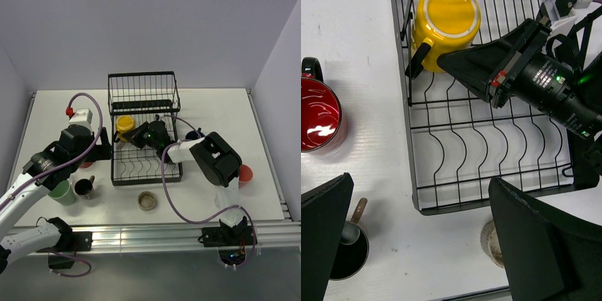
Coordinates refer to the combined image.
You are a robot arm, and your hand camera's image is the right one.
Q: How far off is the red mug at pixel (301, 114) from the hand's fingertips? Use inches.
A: Roughly 11 in.
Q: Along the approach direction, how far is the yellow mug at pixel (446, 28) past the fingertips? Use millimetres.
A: Roughly 234 mm.
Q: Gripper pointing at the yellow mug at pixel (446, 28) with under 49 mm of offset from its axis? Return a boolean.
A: True
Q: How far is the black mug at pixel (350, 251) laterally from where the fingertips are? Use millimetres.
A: 100 mm left.
